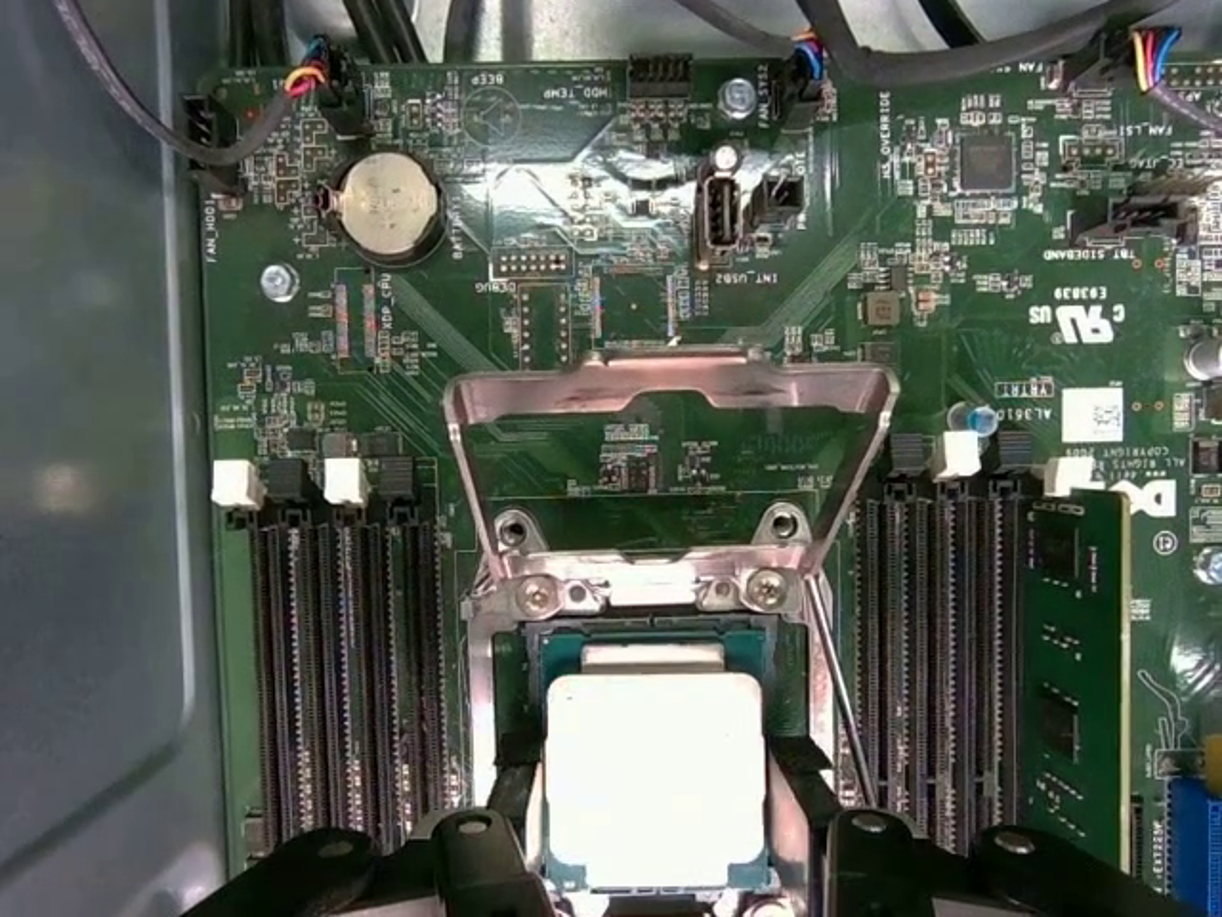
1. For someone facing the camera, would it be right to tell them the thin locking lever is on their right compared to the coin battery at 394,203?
no
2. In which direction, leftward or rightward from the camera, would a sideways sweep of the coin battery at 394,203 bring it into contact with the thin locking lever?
rightward
